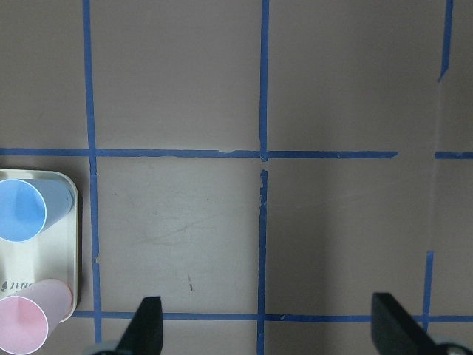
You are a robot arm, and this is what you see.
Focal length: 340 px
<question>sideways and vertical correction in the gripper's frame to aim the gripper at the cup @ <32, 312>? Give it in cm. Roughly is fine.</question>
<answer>The in-plane displacement from the gripper axis to the cup @ <32, 312> amounts to 29 cm to the left and 16 cm down.</answer>
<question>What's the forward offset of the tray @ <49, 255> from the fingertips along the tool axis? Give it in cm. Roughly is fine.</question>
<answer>33 cm or so.</answer>
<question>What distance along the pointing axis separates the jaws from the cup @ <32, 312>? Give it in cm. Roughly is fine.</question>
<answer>It's 28 cm.</answer>
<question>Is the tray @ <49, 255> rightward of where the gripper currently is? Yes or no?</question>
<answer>no</answer>
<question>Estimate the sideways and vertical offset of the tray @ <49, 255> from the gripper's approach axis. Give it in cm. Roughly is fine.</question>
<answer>It's 29 cm to the left and 9 cm down in the gripper's frame.</answer>
